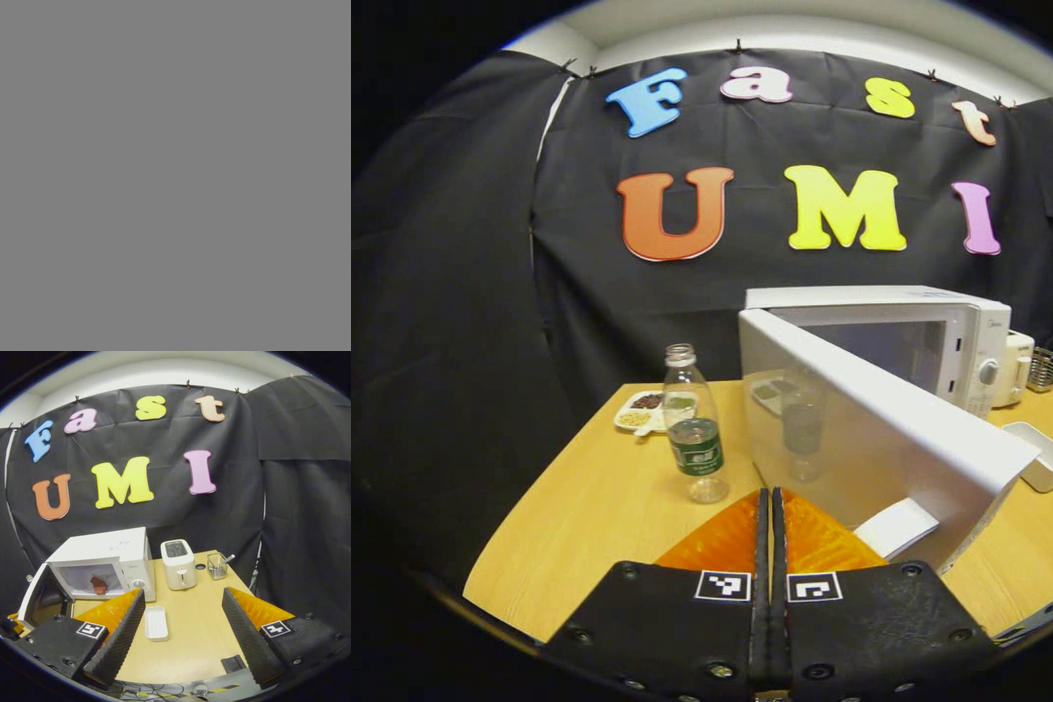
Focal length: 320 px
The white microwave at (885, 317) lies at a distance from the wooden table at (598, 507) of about 18 inches.
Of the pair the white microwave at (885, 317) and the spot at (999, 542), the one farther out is the white microwave at (885, 317).
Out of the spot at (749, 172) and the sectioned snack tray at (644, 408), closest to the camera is the sectioned snack tray at (644, 408).
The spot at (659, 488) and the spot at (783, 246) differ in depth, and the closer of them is the spot at (659, 488).
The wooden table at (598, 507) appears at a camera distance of 14 inches.
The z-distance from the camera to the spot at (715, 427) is 13 inches.
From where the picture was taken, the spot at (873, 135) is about 25 inches away.
